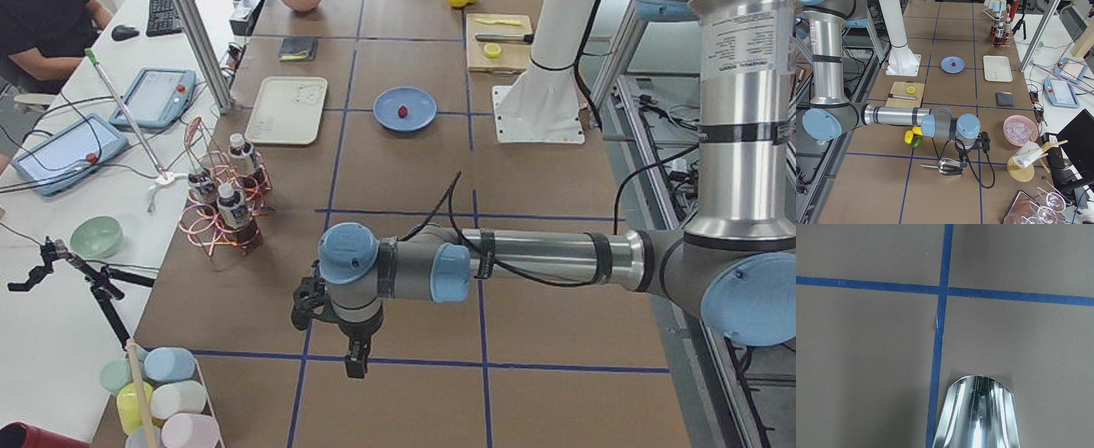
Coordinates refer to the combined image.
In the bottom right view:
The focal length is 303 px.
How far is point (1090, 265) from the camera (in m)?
0.337
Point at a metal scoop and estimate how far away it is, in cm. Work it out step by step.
Location: (976, 441)
Edges: (935, 434), (1018, 434)
Apparent span = 1018 - 935 = 83 px
True span ≈ 9.0 cm
Distance from the camera = focal length · true span / apparent span = 303 · 9.0 / 83 = 32.9 cm
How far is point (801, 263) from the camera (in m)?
0.360
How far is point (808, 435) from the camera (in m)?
0.360
